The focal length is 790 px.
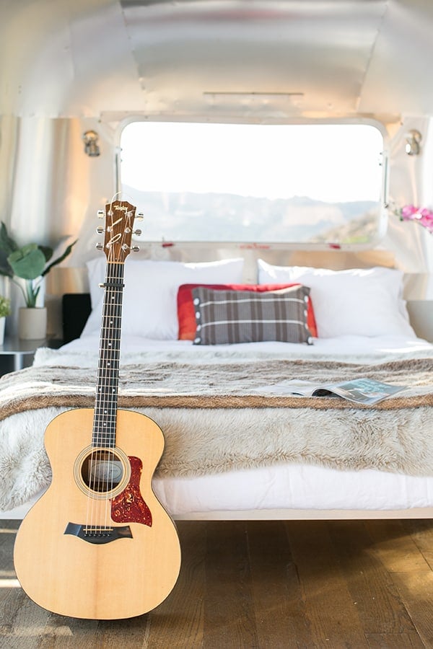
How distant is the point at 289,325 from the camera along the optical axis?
4.07m

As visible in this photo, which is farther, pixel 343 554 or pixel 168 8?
pixel 168 8

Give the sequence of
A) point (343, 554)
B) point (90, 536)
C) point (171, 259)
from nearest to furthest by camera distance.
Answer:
1. point (90, 536)
2. point (343, 554)
3. point (171, 259)

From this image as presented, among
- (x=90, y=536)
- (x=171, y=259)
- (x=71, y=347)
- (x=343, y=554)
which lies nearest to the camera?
(x=90, y=536)

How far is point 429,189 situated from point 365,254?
554 millimetres

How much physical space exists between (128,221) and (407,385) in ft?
3.84

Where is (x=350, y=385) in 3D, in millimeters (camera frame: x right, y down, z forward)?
(452, 206, 2658)

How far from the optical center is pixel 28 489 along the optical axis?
2.30 metres

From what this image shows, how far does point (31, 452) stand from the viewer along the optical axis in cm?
236

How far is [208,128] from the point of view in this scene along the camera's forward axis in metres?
4.89

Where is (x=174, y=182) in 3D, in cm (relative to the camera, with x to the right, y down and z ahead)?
(-26, -89, 492)

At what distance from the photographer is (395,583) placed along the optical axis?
8.24 feet

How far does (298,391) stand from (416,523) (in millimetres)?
966

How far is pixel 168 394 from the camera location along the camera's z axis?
2568mm

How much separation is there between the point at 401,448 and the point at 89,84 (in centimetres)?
317

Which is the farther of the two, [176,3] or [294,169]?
[294,169]

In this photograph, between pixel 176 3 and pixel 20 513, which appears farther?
pixel 176 3

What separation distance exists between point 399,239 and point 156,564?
10.7 ft

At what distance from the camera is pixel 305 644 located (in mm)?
2107

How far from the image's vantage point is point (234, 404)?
2.44 m

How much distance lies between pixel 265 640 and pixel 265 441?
56 cm

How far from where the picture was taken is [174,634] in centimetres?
216

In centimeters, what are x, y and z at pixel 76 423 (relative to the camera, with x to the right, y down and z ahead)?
(-40, 28, 224)
